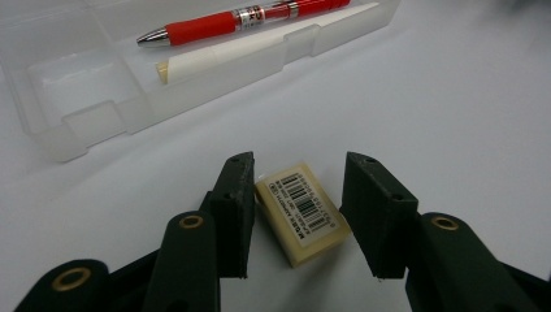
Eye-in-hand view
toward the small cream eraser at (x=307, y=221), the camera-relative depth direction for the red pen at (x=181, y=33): closer
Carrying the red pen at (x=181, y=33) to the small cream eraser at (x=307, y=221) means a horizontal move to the right in the frame.
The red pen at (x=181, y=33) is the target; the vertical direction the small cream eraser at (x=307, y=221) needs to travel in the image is up.
